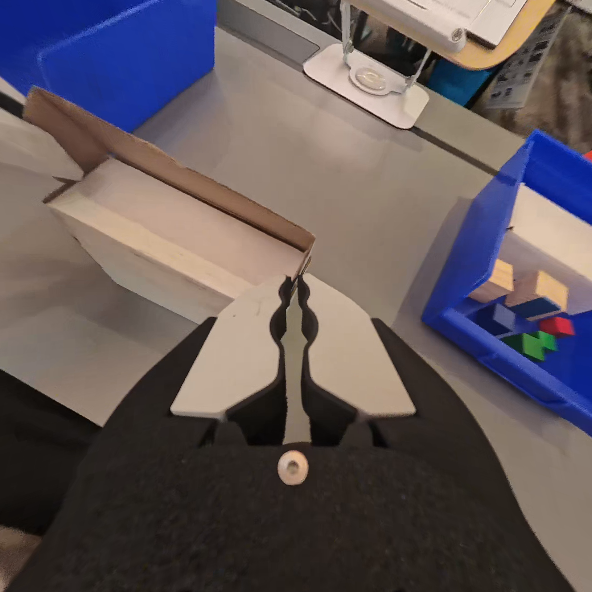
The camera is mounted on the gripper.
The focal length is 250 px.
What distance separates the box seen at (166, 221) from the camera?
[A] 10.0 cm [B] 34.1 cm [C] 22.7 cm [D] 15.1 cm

D

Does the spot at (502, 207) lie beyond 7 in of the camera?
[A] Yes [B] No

A

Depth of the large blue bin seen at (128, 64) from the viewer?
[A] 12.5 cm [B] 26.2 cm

B

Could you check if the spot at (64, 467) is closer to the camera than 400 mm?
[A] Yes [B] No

A

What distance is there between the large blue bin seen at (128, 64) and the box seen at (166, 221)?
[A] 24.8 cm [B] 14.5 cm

A

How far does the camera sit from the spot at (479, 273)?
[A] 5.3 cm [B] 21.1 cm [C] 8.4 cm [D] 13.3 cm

B

